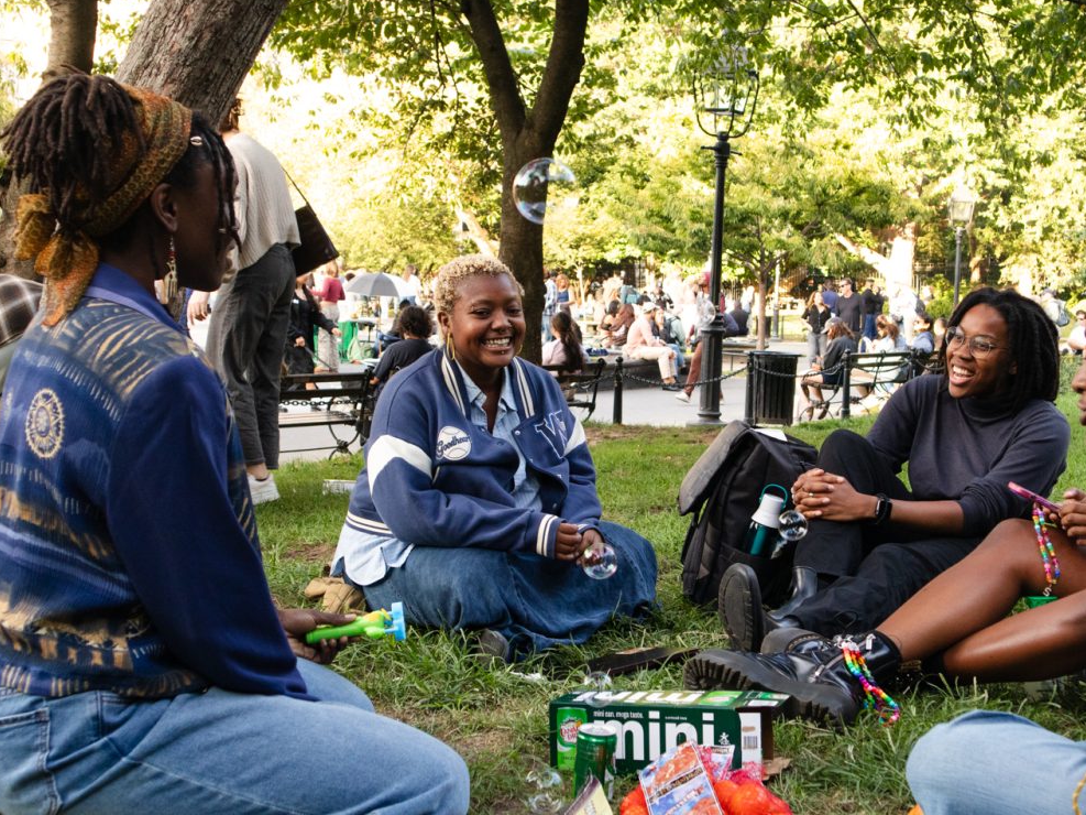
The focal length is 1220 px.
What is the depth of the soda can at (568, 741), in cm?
322.3
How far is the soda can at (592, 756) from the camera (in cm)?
305.3
